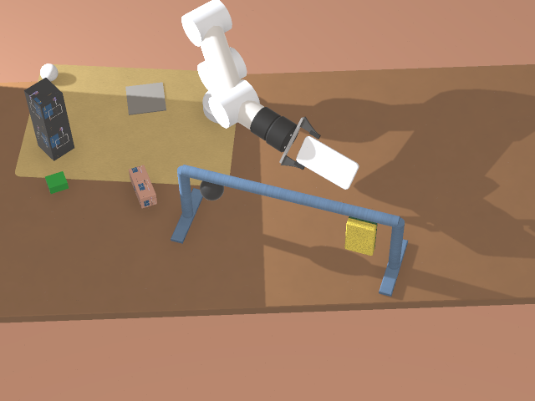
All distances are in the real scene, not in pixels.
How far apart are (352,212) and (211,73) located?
0.509 metres

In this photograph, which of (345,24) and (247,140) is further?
(345,24)

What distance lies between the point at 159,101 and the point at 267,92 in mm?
282

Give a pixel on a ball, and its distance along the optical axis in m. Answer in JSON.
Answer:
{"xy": [211, 190], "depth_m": 2.845}

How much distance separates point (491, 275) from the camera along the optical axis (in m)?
2.880

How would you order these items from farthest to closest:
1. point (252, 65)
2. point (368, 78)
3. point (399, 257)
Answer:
1. point (252, 65)
2. point (368, 78)
3. point (399, 257)

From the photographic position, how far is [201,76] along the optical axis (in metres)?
3.096

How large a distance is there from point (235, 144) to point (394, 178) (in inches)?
16.12

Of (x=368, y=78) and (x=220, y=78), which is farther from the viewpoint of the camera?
(x=368, y=78)

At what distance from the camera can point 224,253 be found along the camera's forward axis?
9.613 feet

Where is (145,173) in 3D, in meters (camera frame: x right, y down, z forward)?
(-0.299, -0.066, 3.028)

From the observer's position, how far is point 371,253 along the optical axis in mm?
2837

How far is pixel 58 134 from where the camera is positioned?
10.014 ft

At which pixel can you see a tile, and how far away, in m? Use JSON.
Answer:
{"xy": [145, 98], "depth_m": 3.226}

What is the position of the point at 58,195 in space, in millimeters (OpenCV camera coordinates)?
(-514, -11, 3043)

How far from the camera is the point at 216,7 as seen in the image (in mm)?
2991

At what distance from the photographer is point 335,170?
2877 mm

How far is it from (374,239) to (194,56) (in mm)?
1624

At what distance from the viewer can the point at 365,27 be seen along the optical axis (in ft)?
14.102
